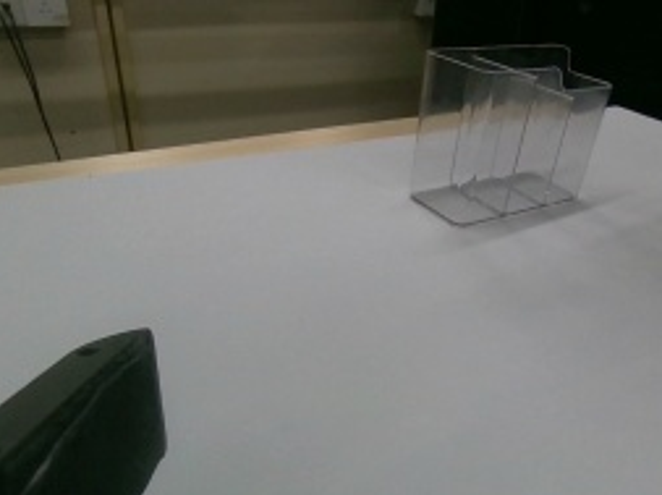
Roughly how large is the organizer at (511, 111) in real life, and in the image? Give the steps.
Actual span ≈ 12.2 cm
Edge pixels: (501, 216), (522, 47)
Span in pixels = √((522 − 501)² + (216 − 47)²) = 170 px
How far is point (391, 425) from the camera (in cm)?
23.0
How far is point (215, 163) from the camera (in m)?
0.439
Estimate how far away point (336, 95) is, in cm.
167.1
